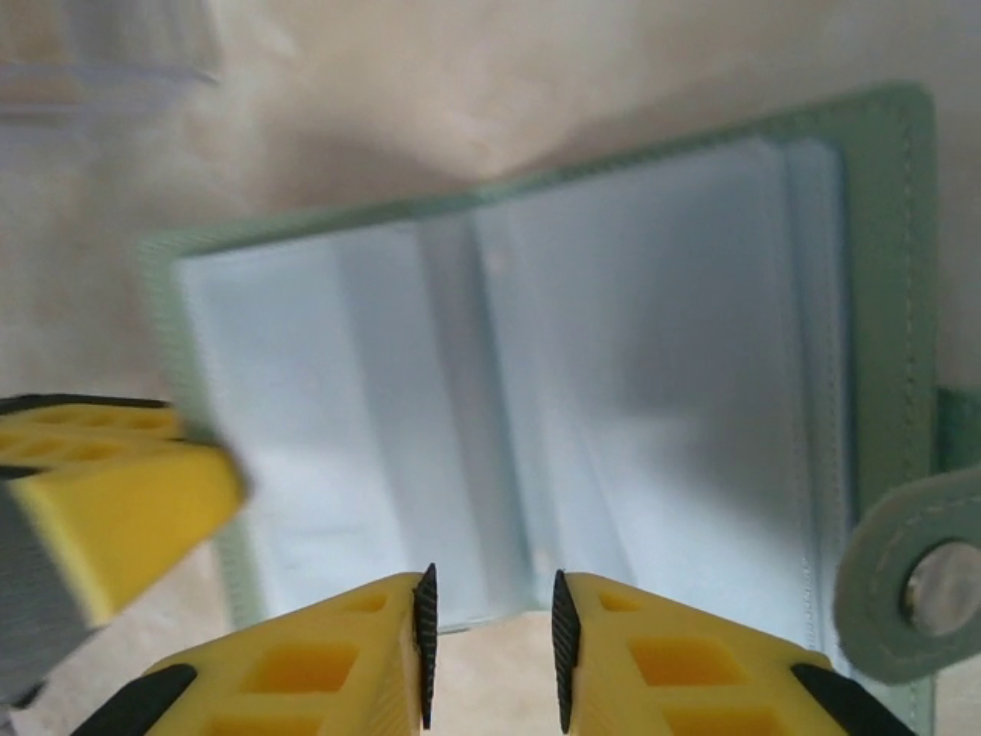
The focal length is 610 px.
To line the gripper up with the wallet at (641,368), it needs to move 1.1 inches to the right.
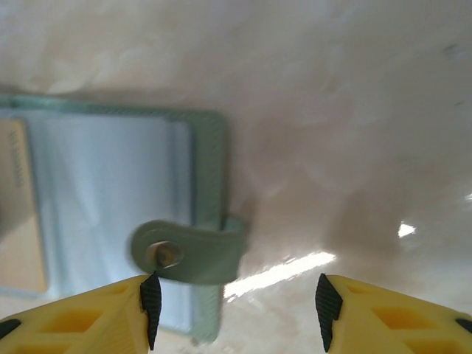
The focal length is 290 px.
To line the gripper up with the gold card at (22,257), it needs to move 4.7 inches to the left.
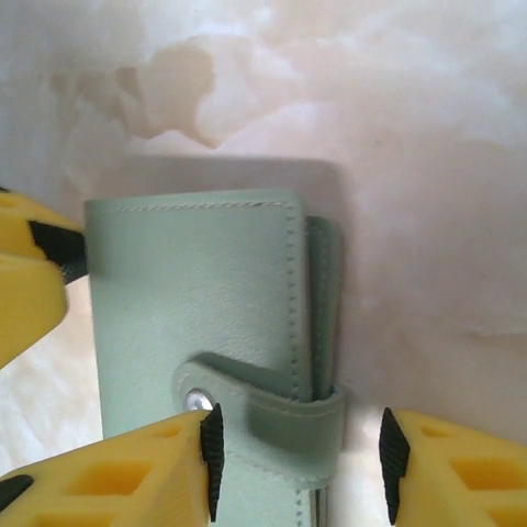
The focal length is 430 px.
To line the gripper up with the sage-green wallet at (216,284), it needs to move 0.8 inches to the left.
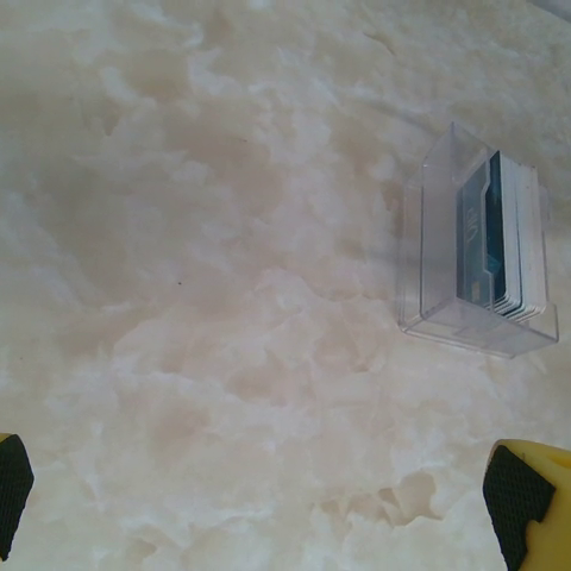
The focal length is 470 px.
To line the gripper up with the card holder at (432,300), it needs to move 4.0 inches to the right.
